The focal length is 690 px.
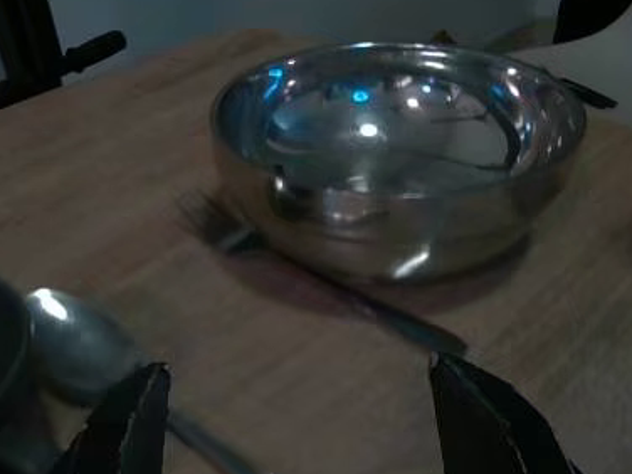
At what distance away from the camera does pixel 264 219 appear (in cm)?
31.0

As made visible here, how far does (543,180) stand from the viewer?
304 mm

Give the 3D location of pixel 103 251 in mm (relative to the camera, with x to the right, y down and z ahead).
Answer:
(-117, 8, 368)

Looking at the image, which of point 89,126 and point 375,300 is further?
point 89,126

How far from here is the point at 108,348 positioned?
0.280 metres

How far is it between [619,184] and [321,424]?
0.808ft

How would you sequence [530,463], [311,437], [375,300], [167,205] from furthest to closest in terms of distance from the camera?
[167,205], [375,300], [311,437], [530,463]

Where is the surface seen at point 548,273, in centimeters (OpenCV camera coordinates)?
(11.2, 1.8, 34.2)

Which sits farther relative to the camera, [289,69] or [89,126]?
[89,126]

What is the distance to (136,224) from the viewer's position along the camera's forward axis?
38.8 centimetres

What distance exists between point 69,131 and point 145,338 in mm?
248

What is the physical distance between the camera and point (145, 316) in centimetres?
32.1

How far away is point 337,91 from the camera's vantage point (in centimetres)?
38.1

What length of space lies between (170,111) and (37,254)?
18.8 cm

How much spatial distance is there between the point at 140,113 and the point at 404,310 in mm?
292

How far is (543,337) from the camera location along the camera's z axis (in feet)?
0.999

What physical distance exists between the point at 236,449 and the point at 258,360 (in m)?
0.050

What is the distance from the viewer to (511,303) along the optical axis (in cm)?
32.4

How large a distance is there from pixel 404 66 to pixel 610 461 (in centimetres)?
23.0

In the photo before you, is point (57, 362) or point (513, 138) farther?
point (513, 138)

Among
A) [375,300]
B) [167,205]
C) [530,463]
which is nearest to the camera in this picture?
[530,463]

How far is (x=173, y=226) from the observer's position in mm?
385

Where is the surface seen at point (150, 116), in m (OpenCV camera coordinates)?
(-0.125, -0.090, 0.513)
